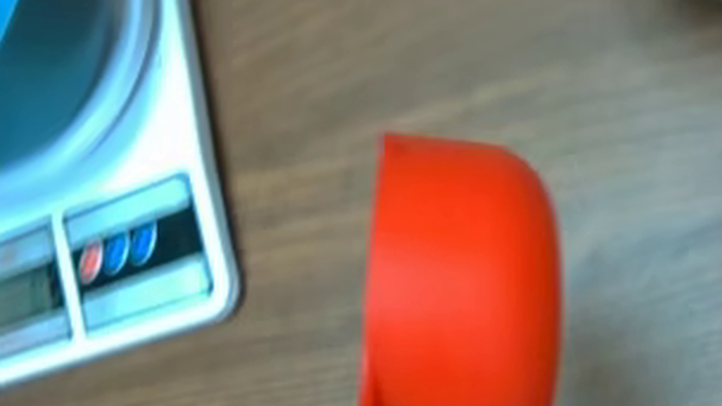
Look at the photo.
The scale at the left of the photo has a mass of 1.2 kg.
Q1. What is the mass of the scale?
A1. 1.2 kg

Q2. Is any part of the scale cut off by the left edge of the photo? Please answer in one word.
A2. Yes

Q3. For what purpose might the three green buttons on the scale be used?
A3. The buttons are red and blue, not green.

Q4. Camera distance of the orange scoop at 461,326? [millimeters] Reply in plain English.
A4. Roughly 92mm from the viewpoint.

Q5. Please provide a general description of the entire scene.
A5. A light-coloured scale with a dark round area and a row of small oval buttons stands at the left. A smooth, bright orange-red object with a rounded side extends up from the bottom edge near the centre. Both appear against a brown and grey surface with a wood-like grain, and the image is somewhat blurred.

